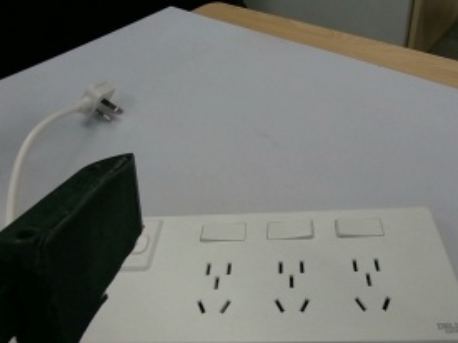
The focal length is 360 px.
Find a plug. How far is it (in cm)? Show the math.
Pixel: (95, 104)
Endpoints: (99, 113), (108, 84)
Span in pixels = √((108 - 99)² + (113 - 84)²) = 30 px
Real span ≈ 3.2 cm
Depth = focal length × real span / span in pixels = 360 × 3.2 / 30 = 38.4 cm
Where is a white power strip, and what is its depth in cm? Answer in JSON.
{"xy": [318, 275], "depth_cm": 20.9}
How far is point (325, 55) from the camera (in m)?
0.456
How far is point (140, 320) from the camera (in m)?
0.198
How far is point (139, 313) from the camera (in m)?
0.201
